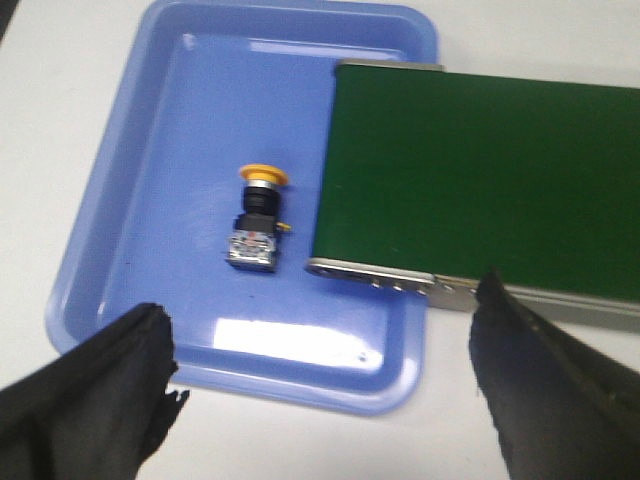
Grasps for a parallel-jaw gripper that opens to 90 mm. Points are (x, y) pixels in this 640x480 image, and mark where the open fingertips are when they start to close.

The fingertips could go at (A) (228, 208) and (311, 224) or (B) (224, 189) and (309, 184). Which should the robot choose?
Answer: B

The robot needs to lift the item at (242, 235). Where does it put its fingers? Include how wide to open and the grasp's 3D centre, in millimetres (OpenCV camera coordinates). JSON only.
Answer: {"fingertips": [[248, 280], [290, 176]], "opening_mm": 90, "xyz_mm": [-39, 6, 380]}

